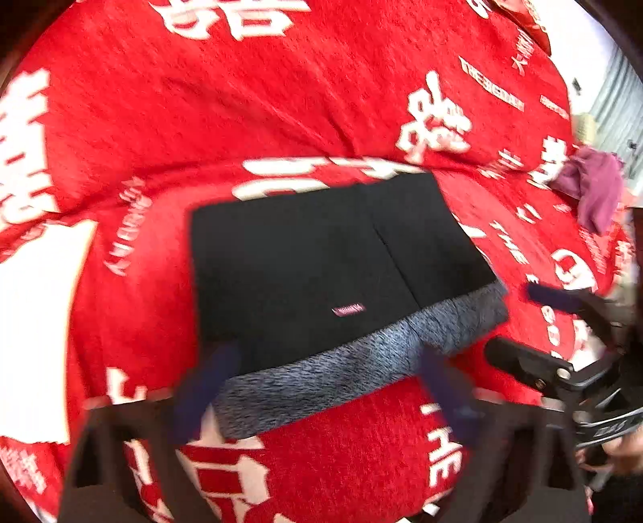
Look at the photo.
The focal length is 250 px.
- Tell me the distance from the viewpoint to pixel (x=366, y=370). I need it in cm. No need to be exact. Digits only.
= 15
- So which is further, pixel (x=477, y=214) or the black pants located at (x=321, y=262)?
= pixel (x=477, y=214)
- Give me the depth of the red blanket located at (x=241, y=101). I need it in cm. No need to be exact. Digits only.
= 27
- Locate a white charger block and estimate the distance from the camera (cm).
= no white charger block visible
- Give a pixel on the grey fleecy lining strip, and its distance along the optical axis in cm.
= (x=361, y=362), 15 centimeters
- What distance separates pixel (x=455, y=264) from the camera in cm? No need to be exact. Digits only.
= 21
